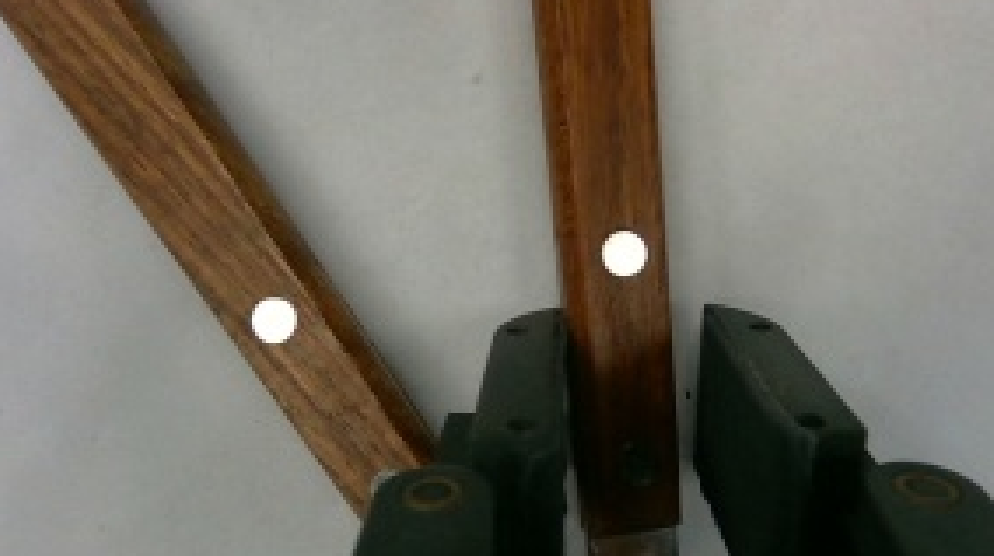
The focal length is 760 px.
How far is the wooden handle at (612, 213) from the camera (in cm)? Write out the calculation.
Actual size ≈ 1.3 cm
Endpoints: (556, 218), (661, 209)
Size in pixels = sqrt((661 - 556)^2 + (218 - 209)^2) = 105 px
Depth = focal length * actual size / size in pixels = 760 * 1.3 / 105 = 9.4 cm
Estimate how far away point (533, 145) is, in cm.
10.9
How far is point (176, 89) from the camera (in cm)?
9.9
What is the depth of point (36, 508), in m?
0.112
